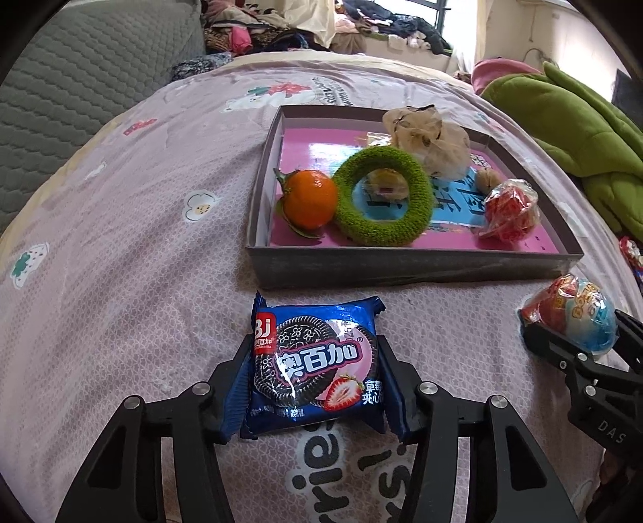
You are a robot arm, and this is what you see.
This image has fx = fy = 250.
Relative to the camera, the point at (x=160, y=392) sits at a depth of 3.8 in.
The real-world distance between the point at (x=149, y=215) and the point at (x=371, y=305) is approximately 7.0 in.
From the camera's viewpoint, the closer of the point at (x=421, y=102) and the point at (x=363, y=184) is the point at (x=363, y=184).
In camera coordinates, the point at (x=149, y=215) has a depth of 6.4 in.
